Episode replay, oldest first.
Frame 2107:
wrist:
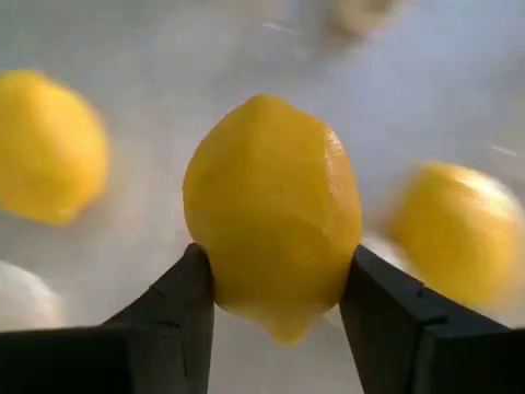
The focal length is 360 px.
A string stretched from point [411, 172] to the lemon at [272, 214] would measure 149 millimetres.
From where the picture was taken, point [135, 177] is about 178 millimetres away.
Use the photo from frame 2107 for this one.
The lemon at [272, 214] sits 82 millimetres from the camera.
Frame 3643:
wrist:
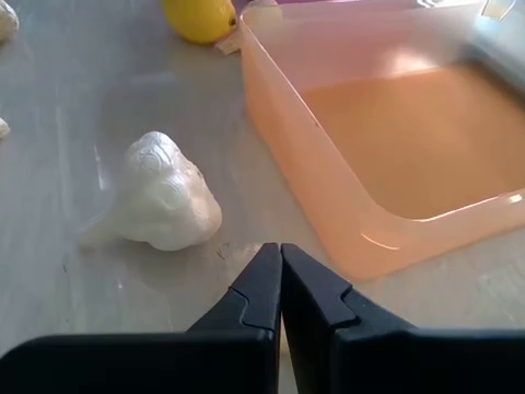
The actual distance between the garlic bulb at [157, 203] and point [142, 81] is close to 168 millimetres.
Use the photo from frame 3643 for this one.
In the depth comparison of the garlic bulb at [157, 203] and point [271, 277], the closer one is point [271, 277].
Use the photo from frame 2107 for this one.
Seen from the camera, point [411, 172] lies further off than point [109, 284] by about 44 millimetres.
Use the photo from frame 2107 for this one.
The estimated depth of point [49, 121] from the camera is 136 millimetres.
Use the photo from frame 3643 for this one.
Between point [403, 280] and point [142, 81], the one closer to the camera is point [403, 280].
